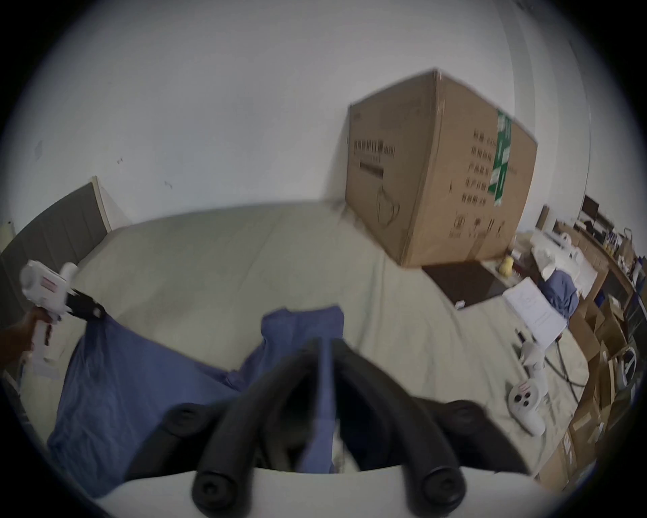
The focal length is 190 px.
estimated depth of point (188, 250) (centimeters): 51
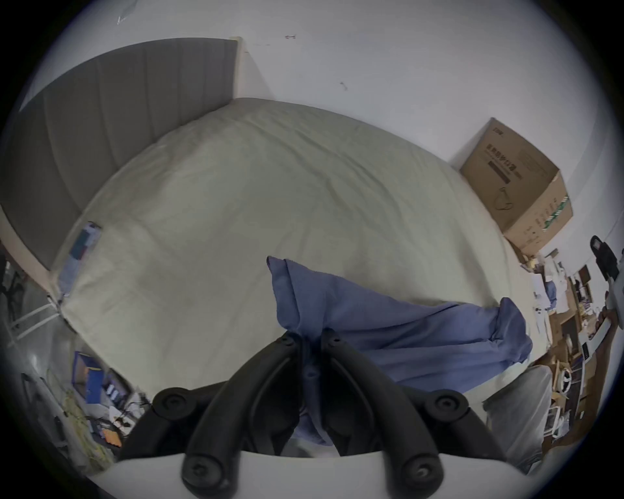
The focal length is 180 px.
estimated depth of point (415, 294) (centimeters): 26
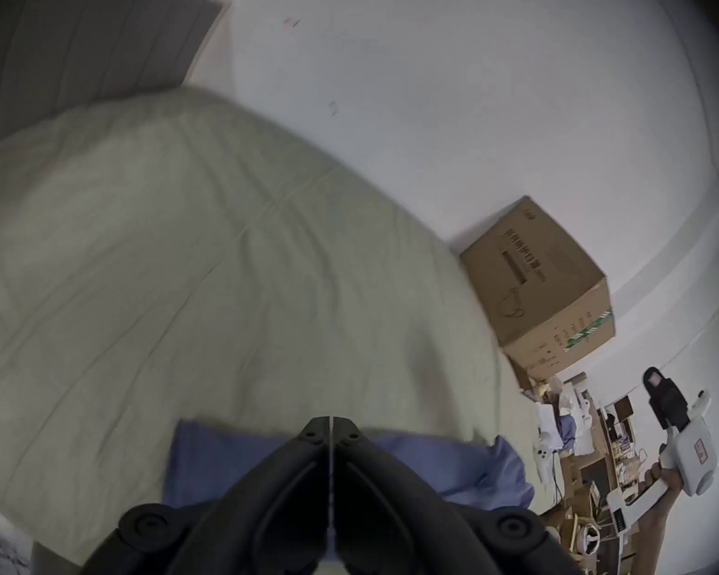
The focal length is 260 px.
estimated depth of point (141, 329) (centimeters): 19
